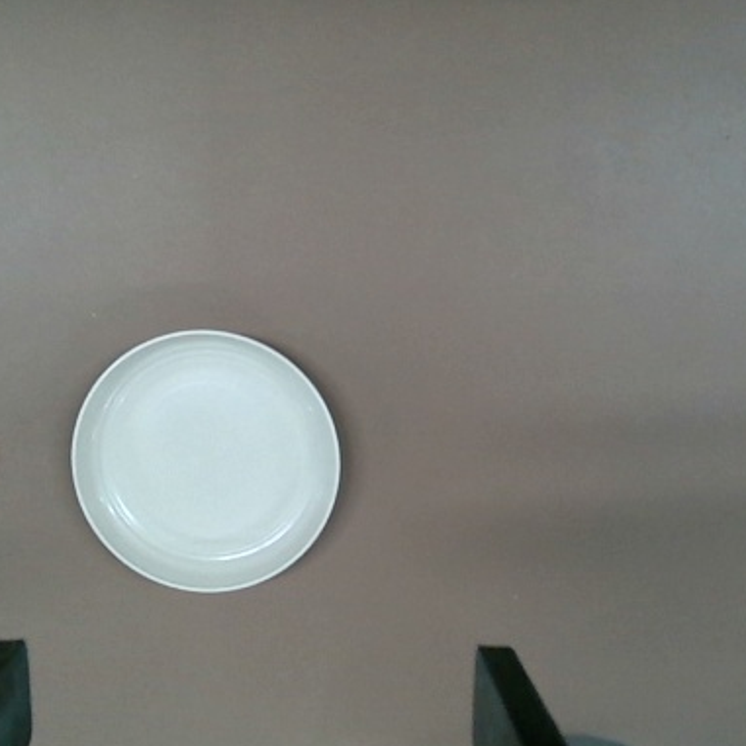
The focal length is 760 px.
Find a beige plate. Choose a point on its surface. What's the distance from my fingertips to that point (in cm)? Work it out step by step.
Where the fingertips would meet: pixel (258, 662), depth ≈ 16.4 cm
Beige plate: pixel (206, 461), depth ≈ 57.9 cm
Forward = object depth - fingertip depth = 57.9 - 16.4 = 41.5 cm
Right of the fingertips ≈ -6.7 cm
Down from the fingertips ≈ -0.3 cm
Total distance = √(forward² + right² + down²) = √(41.5² + (-6.7)² + (-0.3)²) = 42.0 cm
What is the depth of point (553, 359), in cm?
56.5
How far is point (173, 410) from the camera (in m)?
0.573
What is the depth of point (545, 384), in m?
0.568
